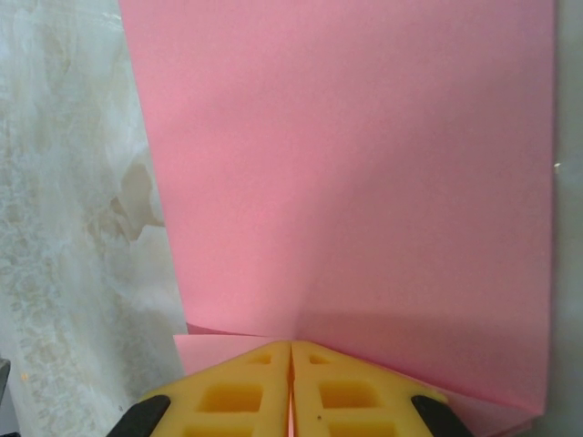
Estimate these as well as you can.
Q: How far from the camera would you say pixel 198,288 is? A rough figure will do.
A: around 5 inches
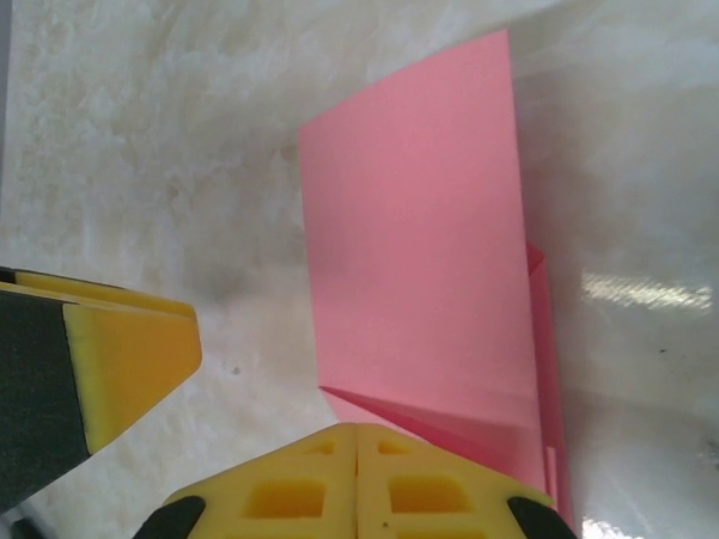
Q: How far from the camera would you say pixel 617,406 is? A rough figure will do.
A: around 5 inches
